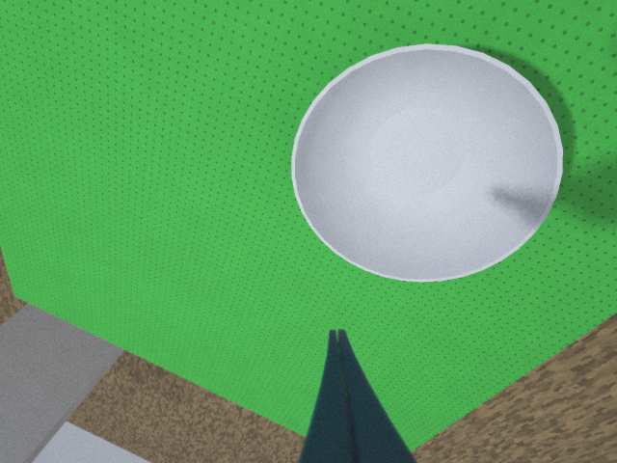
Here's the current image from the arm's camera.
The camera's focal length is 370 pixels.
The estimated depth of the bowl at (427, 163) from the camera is 13.0 inches.
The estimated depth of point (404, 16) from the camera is 10.9 inches.
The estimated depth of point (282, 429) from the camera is 102.4 inches.
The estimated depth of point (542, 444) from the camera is 74.5 inches.
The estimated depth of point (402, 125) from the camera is 12.5 inches.
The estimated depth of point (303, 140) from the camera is 11.5 inches.
